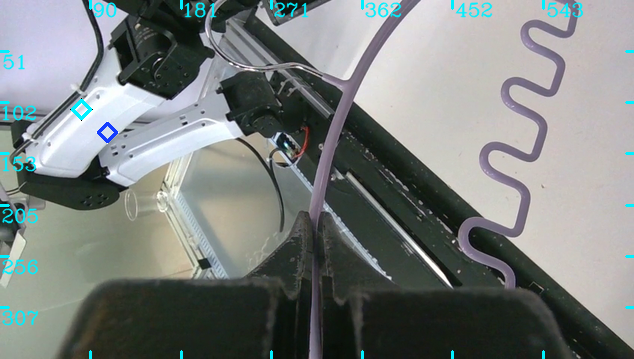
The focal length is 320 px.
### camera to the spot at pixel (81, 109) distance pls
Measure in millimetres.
346 millimeters

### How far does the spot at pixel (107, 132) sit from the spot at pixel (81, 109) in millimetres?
36 millimeters

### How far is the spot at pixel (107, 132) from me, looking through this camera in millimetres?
374 millimeters

